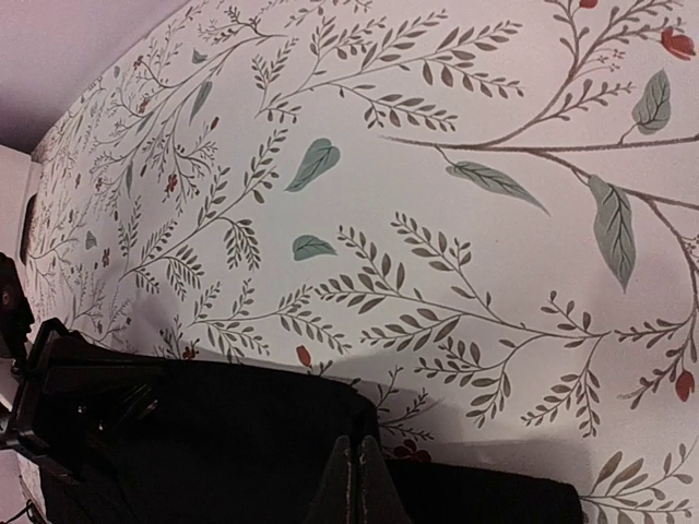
[request] Report the depth value at the spot at (531, 251). Answer in mm.
[reply] Close to 120 millimeters.
[request] Camera-to-spot at (632, 310) range, in mm?
[reply] Maybe 100 millimeters.
[request] Does the spot at (460, 456) appear deeper in the image than the spot at (542, 502)?
[reply] Yes
[request] At what distance from the camera does the spot at (477, 156) appear, in mm?
[reply] That's 132 millimeters.
